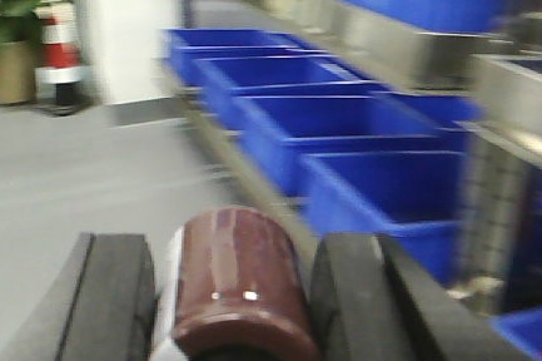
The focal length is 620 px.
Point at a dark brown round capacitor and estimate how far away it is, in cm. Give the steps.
Position in the image: (239, 300)
Endpoints: (157, 318), (309, 318)
Apparent span = 309 - 157 = 152 px
Physical span ≈ 2.5 cm
Depth = focal length × physical span / apparent span = 620 × 2.5 / 152 = 10.2 cm
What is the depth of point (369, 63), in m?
1.038
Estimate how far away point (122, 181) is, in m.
2.096
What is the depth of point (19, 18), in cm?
255.6
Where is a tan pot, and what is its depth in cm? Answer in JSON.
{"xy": [14, 74], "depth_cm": 267.6}
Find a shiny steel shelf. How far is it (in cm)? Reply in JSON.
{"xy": [383, 36], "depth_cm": 99.7}
